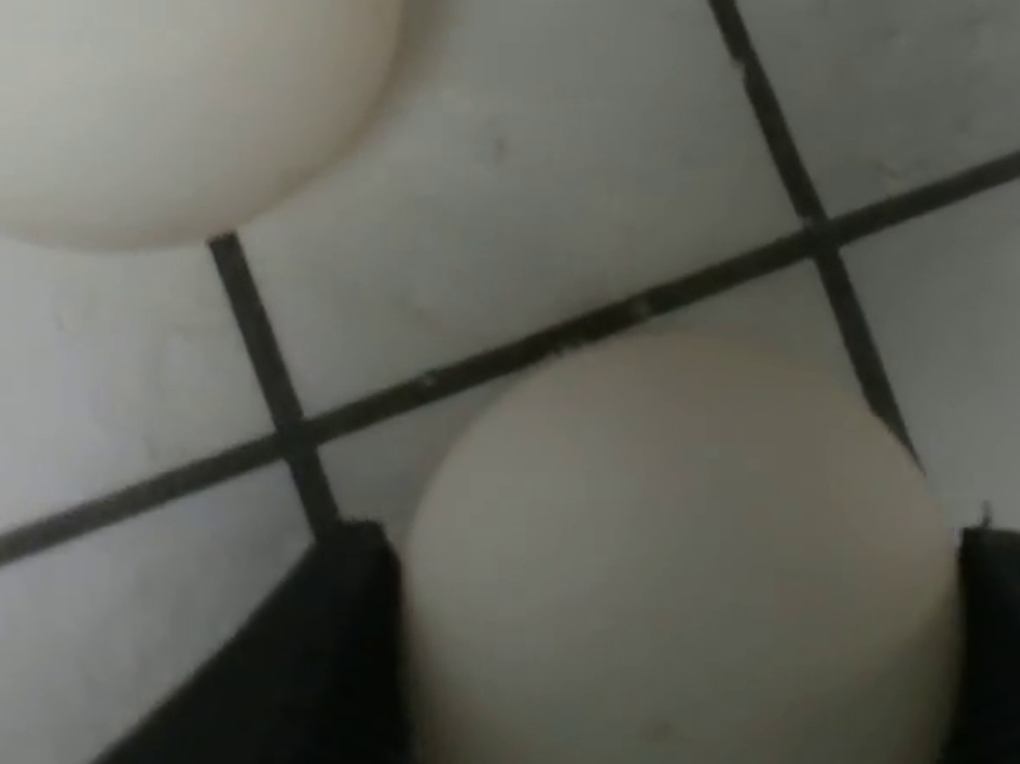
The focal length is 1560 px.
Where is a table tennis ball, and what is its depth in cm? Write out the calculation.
Location: (685, 567)
Endpoints: (407, 597), (956, 597)
Size in pixels = 956 - 407 = 549 px
Real size ~ 3.7 cm
Distance = focal length * real size / size in pixels = 1560 * 3.7 / 549 = 10.5 cm
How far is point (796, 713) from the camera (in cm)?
9.7
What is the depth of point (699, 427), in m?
0.10
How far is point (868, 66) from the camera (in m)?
0.14
